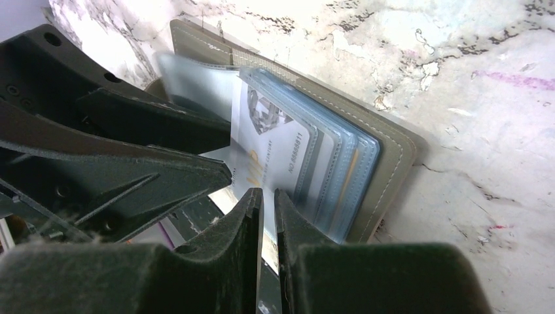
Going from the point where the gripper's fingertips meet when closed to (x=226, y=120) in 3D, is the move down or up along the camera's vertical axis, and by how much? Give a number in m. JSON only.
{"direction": "up", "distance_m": 0.043}

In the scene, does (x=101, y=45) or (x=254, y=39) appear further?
(x=101, y=45)

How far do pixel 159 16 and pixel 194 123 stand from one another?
0.091 m

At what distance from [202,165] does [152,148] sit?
25mm

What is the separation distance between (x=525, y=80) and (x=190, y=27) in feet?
0.530

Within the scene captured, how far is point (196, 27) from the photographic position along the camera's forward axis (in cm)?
17.0

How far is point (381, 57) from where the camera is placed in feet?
0.321

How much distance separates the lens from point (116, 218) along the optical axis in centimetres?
15.4

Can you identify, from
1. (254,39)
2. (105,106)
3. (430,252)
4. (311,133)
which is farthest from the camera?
(105,106)

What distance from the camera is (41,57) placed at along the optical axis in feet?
0.474

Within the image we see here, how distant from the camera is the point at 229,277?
0.062 meters

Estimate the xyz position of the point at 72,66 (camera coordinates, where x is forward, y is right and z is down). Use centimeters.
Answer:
(15.0, -11.1, -4.9)

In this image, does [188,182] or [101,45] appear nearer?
[188,182]

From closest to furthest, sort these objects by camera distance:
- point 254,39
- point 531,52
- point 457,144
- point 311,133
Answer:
point 531,52 < point 457,144 < point 311,133 < point 254,39

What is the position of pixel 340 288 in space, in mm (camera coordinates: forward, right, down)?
(30, 7, 14)

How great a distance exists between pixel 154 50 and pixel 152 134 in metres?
0.090

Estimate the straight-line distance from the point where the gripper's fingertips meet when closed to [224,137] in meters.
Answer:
0.047

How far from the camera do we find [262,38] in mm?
135

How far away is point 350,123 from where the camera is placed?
110 millimetres

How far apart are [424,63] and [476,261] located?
7.3 cm

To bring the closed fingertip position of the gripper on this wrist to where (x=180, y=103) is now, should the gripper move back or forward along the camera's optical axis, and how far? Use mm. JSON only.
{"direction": "forward", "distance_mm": 65}

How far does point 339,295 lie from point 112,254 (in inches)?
1.04

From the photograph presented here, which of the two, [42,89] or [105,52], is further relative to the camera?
[105,52]

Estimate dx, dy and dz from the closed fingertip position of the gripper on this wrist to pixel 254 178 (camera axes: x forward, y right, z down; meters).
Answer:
(0.014, -0.009, -0.008)

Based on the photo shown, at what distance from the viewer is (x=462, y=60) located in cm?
8.1

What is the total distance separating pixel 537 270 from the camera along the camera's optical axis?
0.088m

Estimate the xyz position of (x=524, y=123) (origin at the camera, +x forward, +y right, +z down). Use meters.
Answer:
(0.077, 0.067, -0.010)
